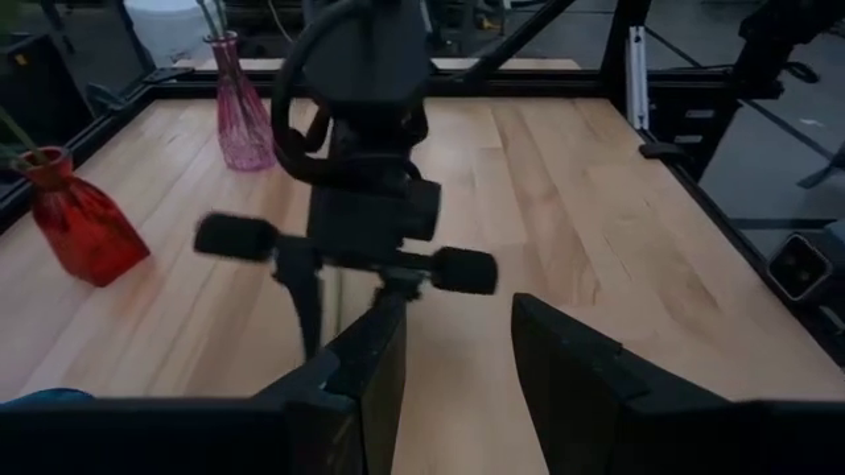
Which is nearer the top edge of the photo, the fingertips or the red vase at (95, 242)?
The red vase at (95, 242) is nearer the top of the photo than the fingertips.

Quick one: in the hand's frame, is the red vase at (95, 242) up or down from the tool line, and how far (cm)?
You'd move 6.9 cm down.

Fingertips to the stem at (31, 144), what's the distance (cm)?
Approximately 38.9 cm.

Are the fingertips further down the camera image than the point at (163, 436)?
No.

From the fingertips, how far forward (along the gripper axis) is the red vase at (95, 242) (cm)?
Around 24.2 cm to go.

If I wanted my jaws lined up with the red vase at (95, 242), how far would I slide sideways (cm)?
My estimate is 29.3 cm to the left.

